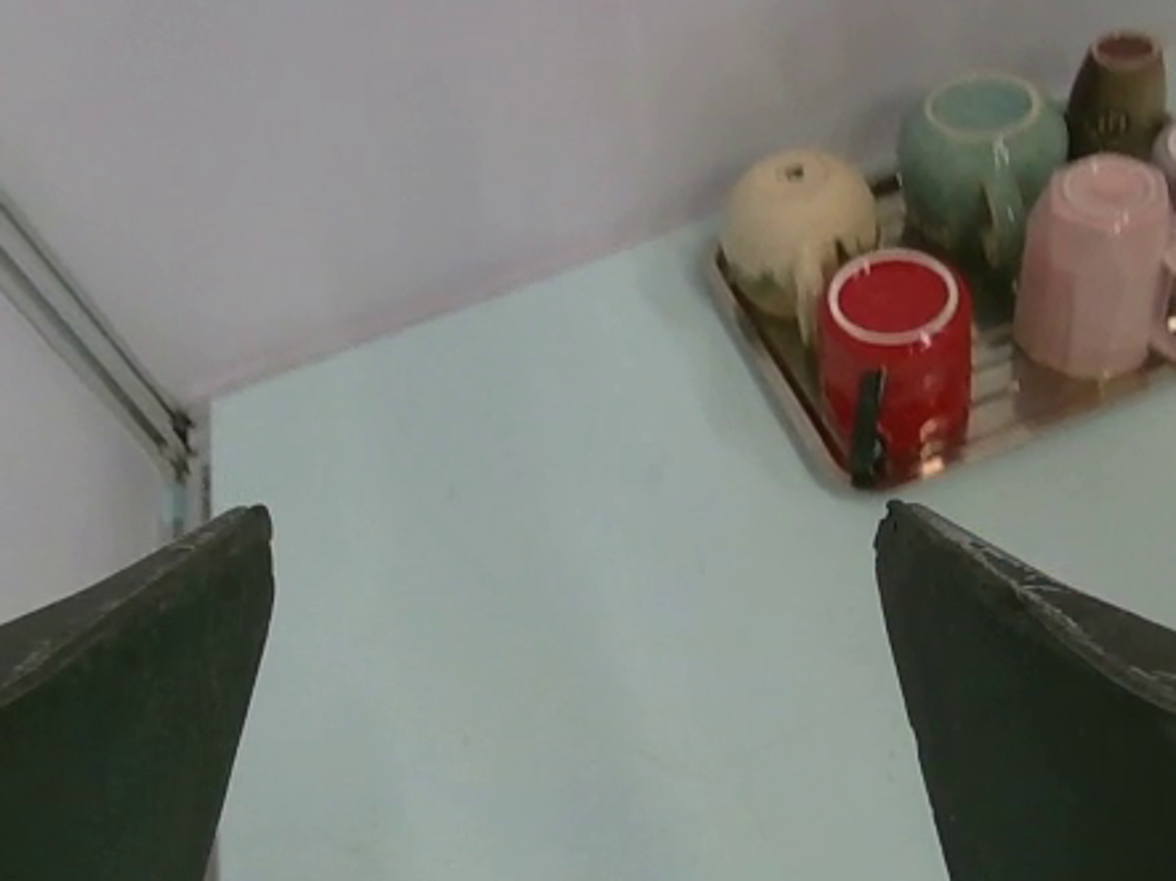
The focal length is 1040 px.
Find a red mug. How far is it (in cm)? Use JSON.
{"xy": [892, 307], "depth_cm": 57.4}
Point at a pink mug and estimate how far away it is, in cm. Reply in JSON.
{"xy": [1105, 259], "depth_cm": 55.1}
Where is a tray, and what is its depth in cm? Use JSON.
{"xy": [1023, 397], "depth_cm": 61.4}
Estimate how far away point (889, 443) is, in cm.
60.1
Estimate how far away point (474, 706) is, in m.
0.573
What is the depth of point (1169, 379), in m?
0.594
